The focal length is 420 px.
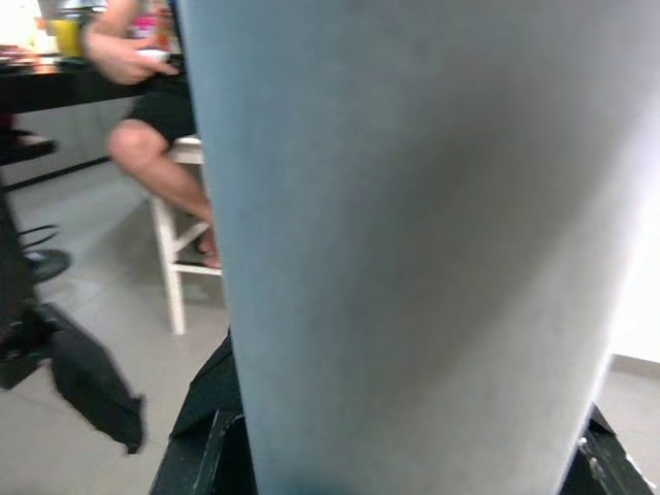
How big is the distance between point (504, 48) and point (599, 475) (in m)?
0.059

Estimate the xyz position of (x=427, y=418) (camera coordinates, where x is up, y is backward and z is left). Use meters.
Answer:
(-0.021, -0.051, -0.012)

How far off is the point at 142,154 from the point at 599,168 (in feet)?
3.378

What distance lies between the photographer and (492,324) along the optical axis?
46 millimetres

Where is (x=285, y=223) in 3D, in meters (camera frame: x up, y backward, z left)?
(0.002, -0.044, 0.005)

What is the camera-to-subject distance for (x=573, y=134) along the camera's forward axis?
3.8 centimetres

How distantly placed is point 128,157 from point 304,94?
102.6cm

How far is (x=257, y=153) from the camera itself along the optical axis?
42mm

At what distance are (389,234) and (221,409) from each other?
0.041m

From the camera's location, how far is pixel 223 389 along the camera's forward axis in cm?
6.8

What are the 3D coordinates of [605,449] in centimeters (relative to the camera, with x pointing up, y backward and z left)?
(-3.0, -6.2, -4.1)

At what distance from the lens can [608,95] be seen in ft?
0.121

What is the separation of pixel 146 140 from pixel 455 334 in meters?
1.021

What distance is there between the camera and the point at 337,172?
1.58 inches

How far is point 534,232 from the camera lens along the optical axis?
4.1 centimetres

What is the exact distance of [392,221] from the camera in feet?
0.136

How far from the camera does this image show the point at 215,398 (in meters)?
0.066
